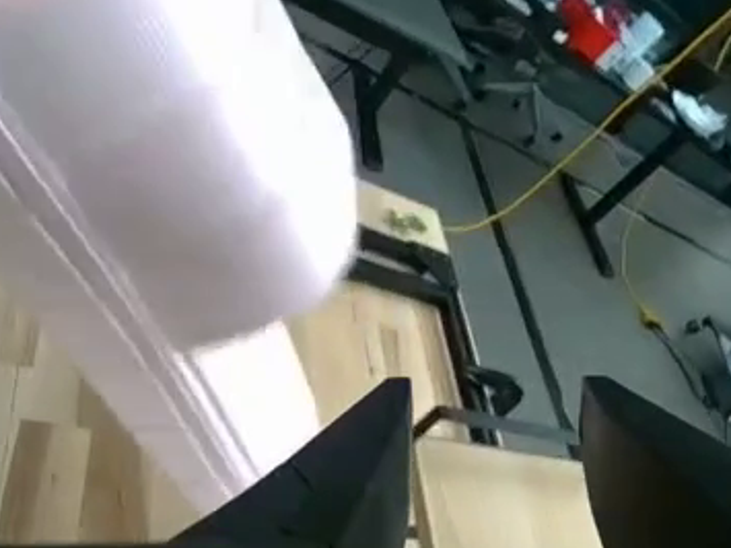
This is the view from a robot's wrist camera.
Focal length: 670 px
Query: Who is nearer to the camera, the point at (624,363) or the point at (491,99)?
Result: The point at (624,363)
Query: camera-to-point at (521,507) minus camera-to-point at (381,536) in metres?
Result: About 0.37 meters
Query: What's the camera's distance to the point at (414,231) in metres?
Result: About 0.88 meters
Query: Estimate depth: the point at (546,122). Use metres.
Result: About 4.13 meters
Query: The point at (641,375) — depth in metres?
Result: About 2.91 meters
Query: I need the actual distance from the point at (491,99) to the point at (624,363), not the on-screen one. Use metres.
Result: About 1.83 meters
